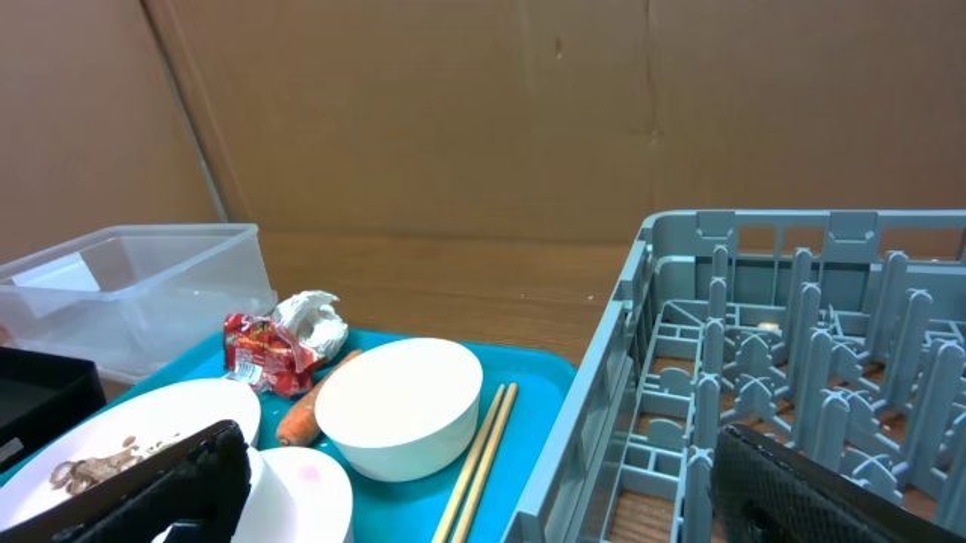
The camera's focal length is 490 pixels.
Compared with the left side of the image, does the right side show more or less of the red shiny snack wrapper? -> Less.
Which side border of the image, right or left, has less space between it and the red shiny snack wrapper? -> Left.
